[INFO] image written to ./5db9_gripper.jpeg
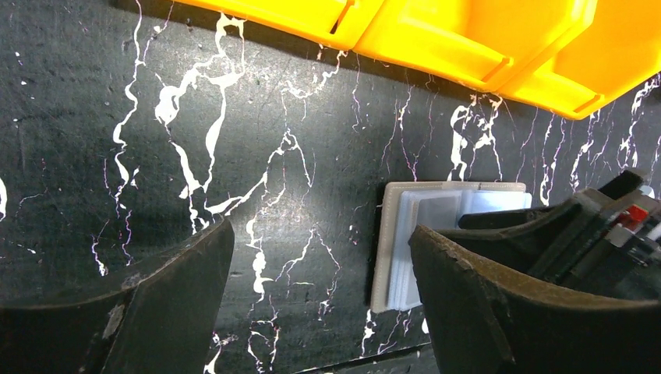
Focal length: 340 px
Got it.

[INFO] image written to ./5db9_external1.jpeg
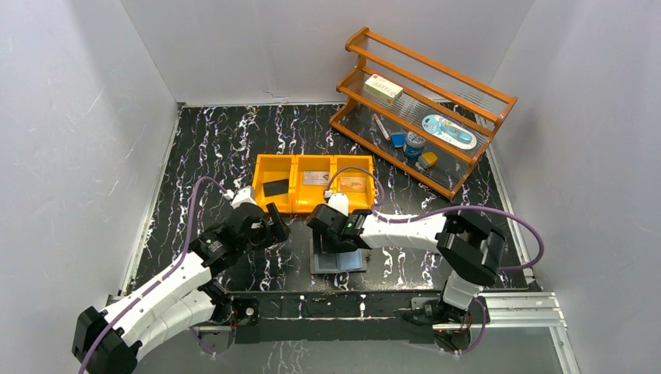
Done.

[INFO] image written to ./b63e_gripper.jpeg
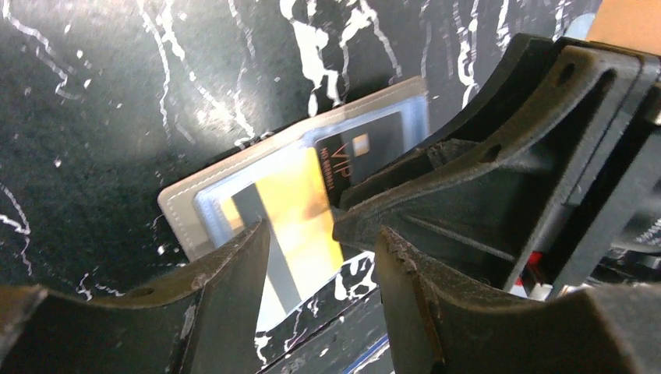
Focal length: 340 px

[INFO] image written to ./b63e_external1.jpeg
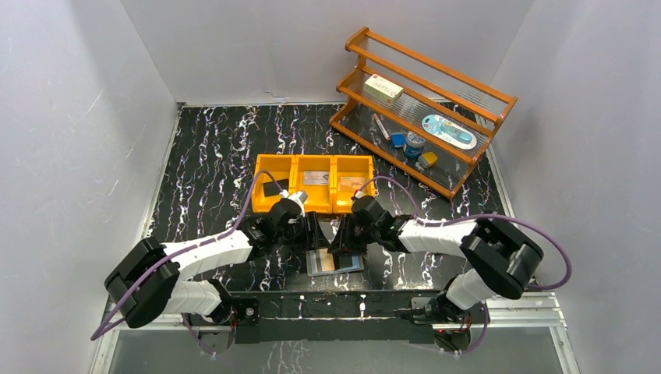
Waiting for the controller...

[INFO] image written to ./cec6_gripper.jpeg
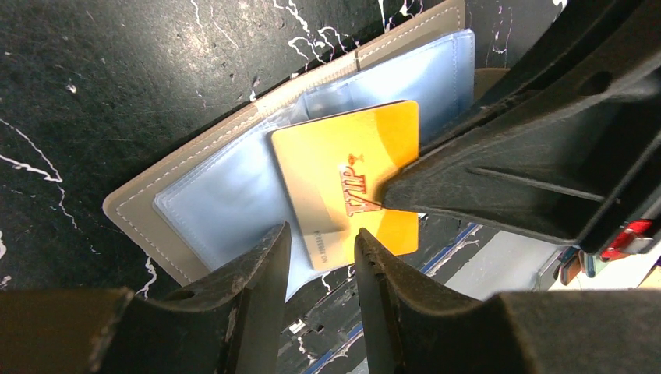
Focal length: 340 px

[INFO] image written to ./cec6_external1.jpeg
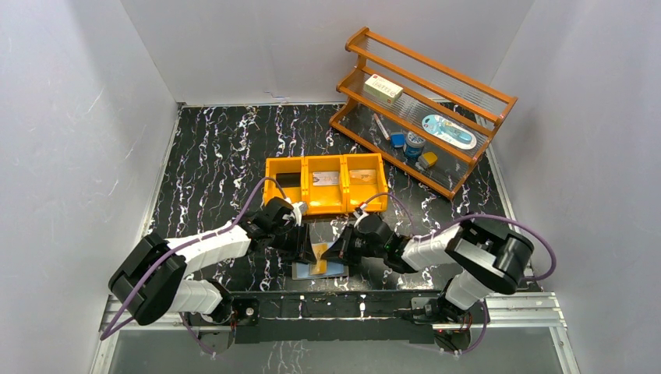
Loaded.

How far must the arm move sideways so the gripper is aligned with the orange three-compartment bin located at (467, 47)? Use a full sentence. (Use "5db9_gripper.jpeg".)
To line the gripper up with the orange three-compartment bin located at (467, 47), it needs to move 91 millimetres right.
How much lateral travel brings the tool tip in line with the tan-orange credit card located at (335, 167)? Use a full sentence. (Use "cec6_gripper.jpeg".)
To be in line with the tan-orange credit card located at (335, 167), the fingertips should slide 7 millimetres right.
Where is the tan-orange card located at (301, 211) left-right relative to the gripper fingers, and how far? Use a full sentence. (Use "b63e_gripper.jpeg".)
With respect to the gripper tips, the lateral displacement of the tan-orange card located at (301, 211) is 10 millimetres left.
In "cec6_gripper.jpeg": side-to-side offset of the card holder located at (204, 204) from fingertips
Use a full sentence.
With respect to the gripper tips, the lateral displacement of the card holder located at (204, 204) is 41 millimetres left.
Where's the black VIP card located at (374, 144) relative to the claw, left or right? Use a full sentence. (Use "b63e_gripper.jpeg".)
Relative to the end effector, the black VIP card located at (374, 144) falls on the right.
